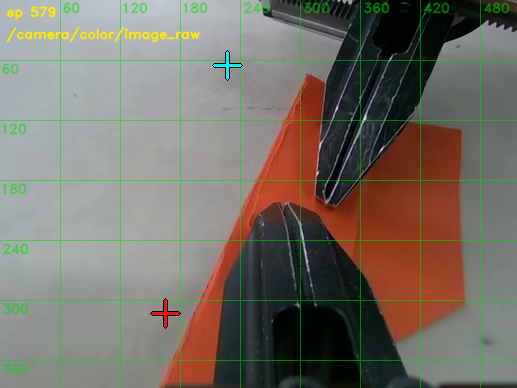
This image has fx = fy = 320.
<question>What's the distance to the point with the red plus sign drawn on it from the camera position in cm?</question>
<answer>~8.6 cm</answer>
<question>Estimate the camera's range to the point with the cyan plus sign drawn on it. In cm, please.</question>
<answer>~15.3 cm</answer>
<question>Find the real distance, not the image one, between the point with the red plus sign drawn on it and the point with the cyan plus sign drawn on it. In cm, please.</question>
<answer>~11.6 cm</answer>
